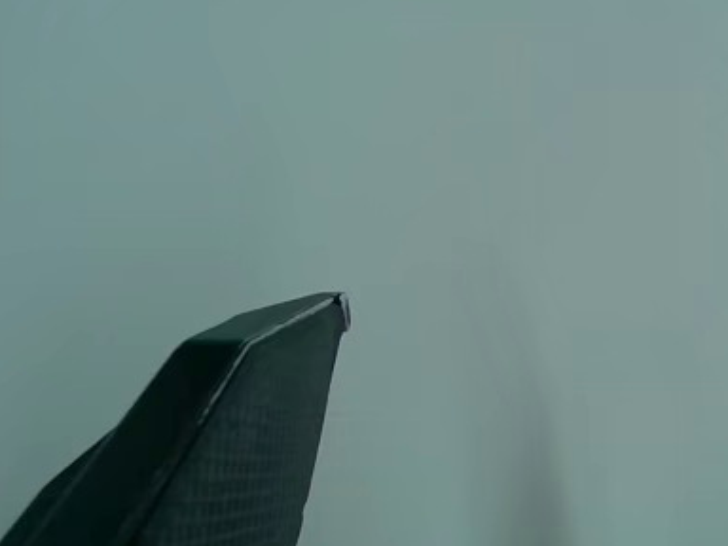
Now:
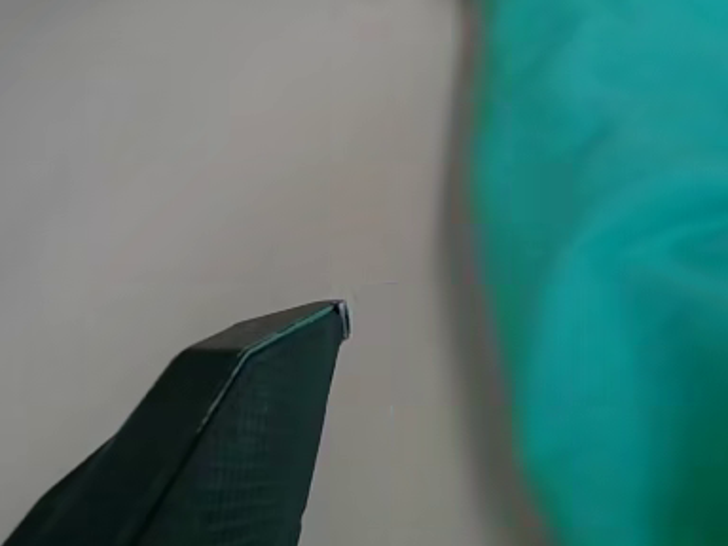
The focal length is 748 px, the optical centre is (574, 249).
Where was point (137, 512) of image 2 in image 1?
on the gripper
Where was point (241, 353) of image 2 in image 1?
on the gripper
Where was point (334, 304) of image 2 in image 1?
on the gripper
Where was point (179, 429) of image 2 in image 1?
on the gripper
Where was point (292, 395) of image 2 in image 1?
on the gripper
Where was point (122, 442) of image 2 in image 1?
on the gripper
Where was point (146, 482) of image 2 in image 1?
on the gripper
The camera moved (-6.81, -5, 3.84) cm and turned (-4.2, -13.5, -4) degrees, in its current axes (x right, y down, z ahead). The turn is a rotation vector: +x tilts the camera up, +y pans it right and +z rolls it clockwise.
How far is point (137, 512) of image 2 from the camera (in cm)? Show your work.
In image 1: it moves with the camera, so can't triangulate
Depth ≈ 5.7 cm
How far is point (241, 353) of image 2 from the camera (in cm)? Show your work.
In image 1: it moves with the camera, so can't triangulate
Depth ≈ 7.4 cm
